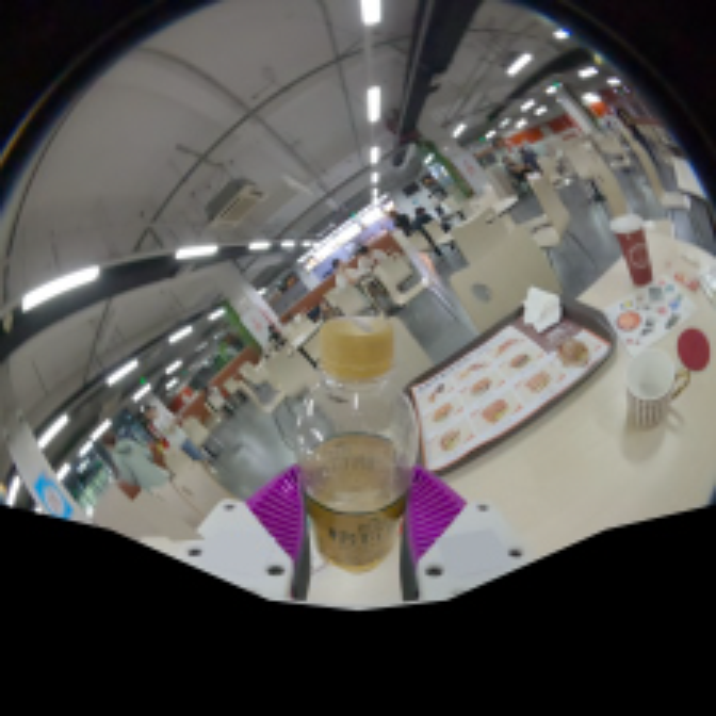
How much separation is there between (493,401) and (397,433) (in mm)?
383

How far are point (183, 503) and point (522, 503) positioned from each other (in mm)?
1489

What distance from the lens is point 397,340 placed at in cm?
77.8

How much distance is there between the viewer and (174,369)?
21.976ft

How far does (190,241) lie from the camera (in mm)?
4238

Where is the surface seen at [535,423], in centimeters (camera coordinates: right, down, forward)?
(24.6, 9.4, 32.6)

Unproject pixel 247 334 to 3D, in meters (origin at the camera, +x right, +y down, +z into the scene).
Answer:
(-2.996, -0.600, 7.048)

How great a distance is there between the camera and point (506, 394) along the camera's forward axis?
1.329 ft

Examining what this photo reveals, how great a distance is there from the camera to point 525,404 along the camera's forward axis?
360 millimetres

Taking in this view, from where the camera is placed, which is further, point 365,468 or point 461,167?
point 461,167

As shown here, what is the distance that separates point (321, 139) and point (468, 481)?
558.0cm

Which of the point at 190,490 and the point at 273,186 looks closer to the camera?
the point at 190,490

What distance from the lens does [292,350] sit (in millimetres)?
2363

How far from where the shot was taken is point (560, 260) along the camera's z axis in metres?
2.09

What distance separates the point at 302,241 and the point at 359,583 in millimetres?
7814

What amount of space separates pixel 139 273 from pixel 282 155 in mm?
3103

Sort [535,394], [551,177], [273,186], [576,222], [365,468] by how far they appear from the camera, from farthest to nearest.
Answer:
[273,186], [551,177], [576,222], [535,394], [365,468]

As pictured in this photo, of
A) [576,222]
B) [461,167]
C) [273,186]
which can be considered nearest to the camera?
[576,222]

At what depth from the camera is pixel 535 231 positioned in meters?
1.90

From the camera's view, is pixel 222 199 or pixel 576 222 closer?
pixel 576 222

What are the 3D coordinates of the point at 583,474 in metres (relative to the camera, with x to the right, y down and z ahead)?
(0.251, 0.133, 0.211)

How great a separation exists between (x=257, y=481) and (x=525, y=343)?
3278 millimetres

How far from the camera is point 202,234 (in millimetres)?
4426
